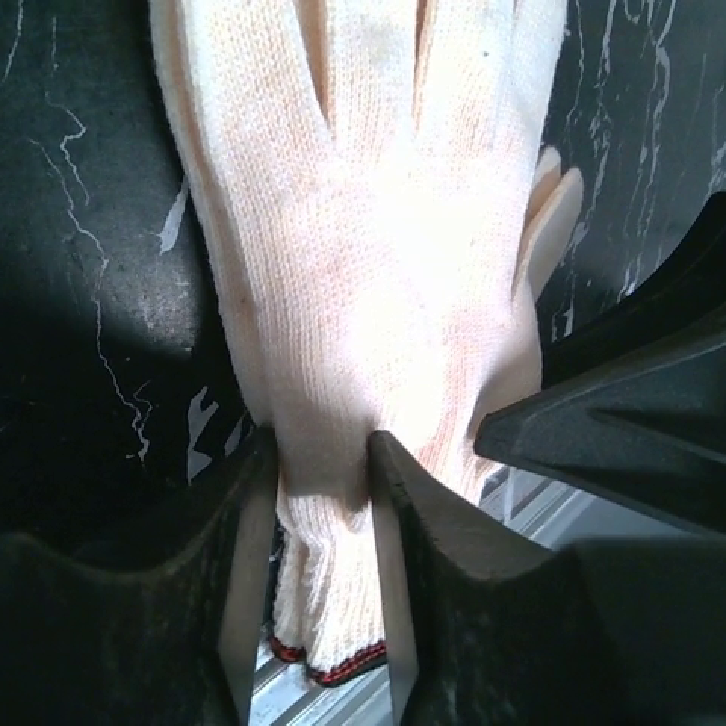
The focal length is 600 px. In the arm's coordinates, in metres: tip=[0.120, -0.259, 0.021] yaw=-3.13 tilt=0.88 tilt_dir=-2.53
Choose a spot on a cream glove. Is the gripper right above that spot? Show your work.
Cream glove: pixel (357, 136)
Where the gripper would land: (321, 442)
Offset right in the image ≈ 0.006 m
Offset up in the image ≈ 0.072 m
Image right, in the arm's axes = (cos(yaw), sin(yaw)) = (cos(-3.13), sin(-3.13)) = (-1.000, -0.012)
Image up, in the arm's axes = (-sin(yaw), cos(yaw)) = (0.012, -1.000)
Move = offset right × image right + offset up × image up = 0.006 × (-1.000, -0.012) + 0.072 × (0.012, -1.000) = (-0.005, -0.072) m
New position = tip + move = (0.120, -0.259) + (-0.005, -0.072) = (0.115, -0.331) m
Length of the move = √((-0.005)² + (-0.072)²) = 0.072 m
Lined up (within 0.02 m)? 0.072 ≥ 0.02, so no
